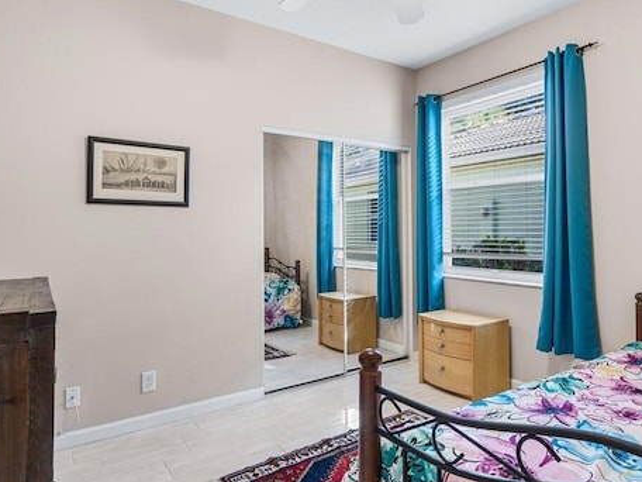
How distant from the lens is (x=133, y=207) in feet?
9.44

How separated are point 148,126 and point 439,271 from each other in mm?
2517

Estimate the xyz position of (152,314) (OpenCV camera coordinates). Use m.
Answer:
(-1.05, 0.47, 2.94)

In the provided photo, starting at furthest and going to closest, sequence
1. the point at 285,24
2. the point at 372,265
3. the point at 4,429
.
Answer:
the point at 372,265
the point at 285,24
the point at 4,429

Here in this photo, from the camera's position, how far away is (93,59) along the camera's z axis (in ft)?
8.99

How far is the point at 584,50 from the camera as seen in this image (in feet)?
8.98

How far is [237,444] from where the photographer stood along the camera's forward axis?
8.65 feet

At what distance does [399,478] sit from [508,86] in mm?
3019

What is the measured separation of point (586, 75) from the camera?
2.74 m

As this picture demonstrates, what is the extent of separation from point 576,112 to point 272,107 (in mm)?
2130

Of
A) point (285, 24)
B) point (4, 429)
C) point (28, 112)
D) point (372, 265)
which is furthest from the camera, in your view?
point (372, 265)

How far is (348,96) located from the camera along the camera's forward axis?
3731mm

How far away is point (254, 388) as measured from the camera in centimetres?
331

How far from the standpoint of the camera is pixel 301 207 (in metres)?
3.69

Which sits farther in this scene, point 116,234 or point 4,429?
point 116,234

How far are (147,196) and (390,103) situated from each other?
2.27 metres

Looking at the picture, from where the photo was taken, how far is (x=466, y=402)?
313cm

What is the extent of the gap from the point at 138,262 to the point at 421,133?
2534 millimetres

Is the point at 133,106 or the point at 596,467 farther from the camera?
the point at 133,106

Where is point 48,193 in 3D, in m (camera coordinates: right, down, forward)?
(-1.51, -0.27, 2.64)

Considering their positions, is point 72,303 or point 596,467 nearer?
point 596,467

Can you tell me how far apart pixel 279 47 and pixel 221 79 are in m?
0.56

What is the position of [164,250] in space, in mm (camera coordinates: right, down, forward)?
(-999, 57, 2976)
